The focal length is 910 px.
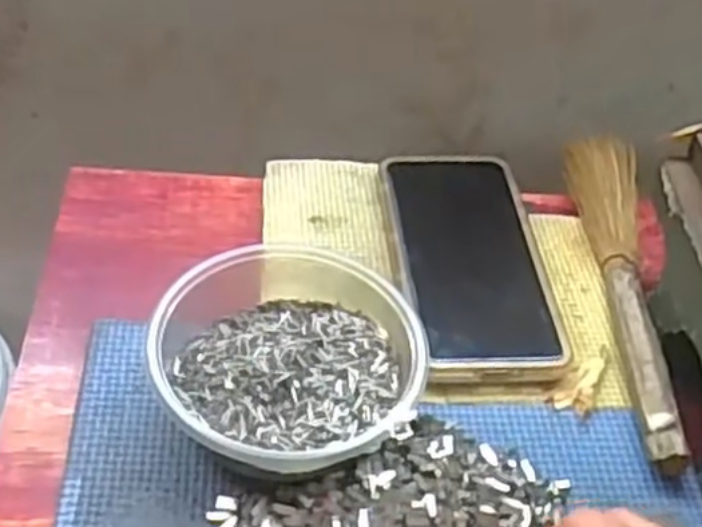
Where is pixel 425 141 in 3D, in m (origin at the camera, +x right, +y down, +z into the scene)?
(0.058, -0.095, 0.714)

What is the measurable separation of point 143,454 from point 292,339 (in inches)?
3.20

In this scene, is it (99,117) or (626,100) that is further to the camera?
(99,117)

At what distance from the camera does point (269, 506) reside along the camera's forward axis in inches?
14.53

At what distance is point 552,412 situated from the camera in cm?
42.9

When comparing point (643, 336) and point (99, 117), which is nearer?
point (643, 336)

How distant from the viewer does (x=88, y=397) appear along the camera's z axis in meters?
0.406

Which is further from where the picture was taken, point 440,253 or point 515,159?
point 515,159

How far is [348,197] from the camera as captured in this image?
523 millimetres

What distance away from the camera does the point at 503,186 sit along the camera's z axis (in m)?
0.520

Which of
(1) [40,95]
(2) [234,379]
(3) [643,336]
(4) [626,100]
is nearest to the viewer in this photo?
(2) [234,379]

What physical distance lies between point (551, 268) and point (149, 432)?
23.0cm

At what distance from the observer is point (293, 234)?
19.60 inches

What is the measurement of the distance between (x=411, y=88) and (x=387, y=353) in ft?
1.100

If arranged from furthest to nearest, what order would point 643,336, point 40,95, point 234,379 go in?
point 40,95
point 643,336
point 234,379

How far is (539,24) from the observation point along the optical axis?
2.081ft

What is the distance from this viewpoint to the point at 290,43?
2.224 feet

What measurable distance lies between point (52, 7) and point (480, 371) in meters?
0.446

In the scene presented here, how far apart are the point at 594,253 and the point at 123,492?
28.1 centimetres

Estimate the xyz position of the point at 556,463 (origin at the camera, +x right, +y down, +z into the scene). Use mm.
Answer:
(91, 88, 408)

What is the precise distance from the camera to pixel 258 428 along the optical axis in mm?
375

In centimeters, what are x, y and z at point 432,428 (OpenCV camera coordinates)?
(3.6, 7.3, 40.9)

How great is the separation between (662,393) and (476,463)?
0.094 m
